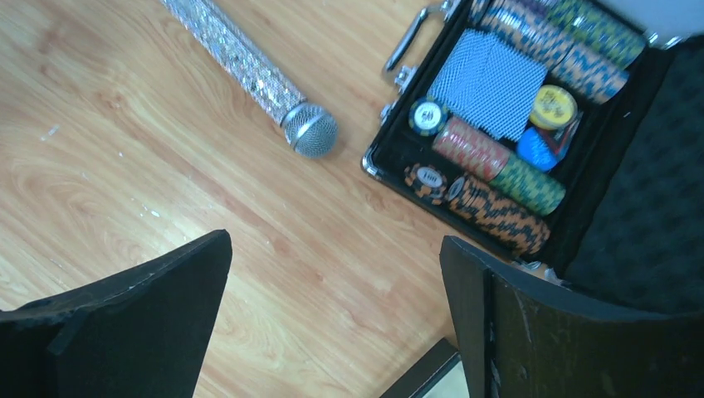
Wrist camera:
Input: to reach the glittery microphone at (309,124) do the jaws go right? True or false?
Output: false
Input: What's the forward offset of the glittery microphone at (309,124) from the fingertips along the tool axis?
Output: 7.0 in
